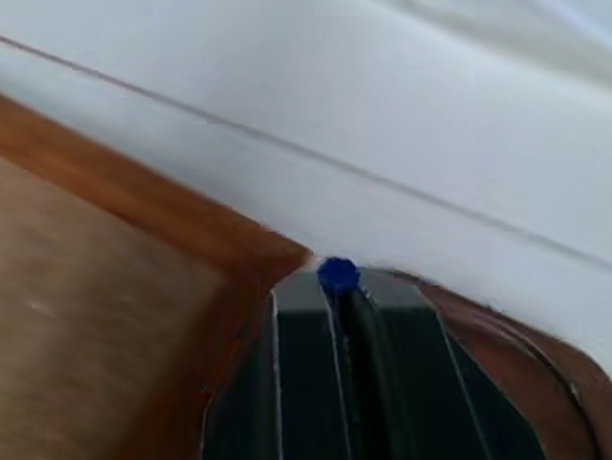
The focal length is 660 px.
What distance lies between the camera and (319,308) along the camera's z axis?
0.259 ft

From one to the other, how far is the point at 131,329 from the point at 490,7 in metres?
0.182

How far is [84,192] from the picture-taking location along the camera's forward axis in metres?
0.186

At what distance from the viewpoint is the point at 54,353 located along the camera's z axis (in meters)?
0.160

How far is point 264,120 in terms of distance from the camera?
0.749 feet

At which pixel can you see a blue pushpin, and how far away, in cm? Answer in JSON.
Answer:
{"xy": [339, 274], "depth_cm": 8.8}

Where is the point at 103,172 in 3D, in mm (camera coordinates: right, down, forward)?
(-59, -17, 190)

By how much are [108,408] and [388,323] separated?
10.3 cm

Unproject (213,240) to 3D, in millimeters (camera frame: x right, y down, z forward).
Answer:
(-26, 3, 185)

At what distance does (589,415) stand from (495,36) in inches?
5.90

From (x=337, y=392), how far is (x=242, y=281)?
0.116 metres

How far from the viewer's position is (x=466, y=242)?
219 mm

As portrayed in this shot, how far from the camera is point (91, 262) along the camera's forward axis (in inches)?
6.89

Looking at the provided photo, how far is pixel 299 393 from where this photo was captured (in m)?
0.066

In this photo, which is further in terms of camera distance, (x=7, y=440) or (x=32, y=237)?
(x=32, y=237)

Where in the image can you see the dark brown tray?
(570,400)

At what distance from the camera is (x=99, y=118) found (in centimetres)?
21.2

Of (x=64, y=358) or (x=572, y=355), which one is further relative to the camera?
(x=572, y=355)

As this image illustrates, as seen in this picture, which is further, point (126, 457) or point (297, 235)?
point (297, 235)
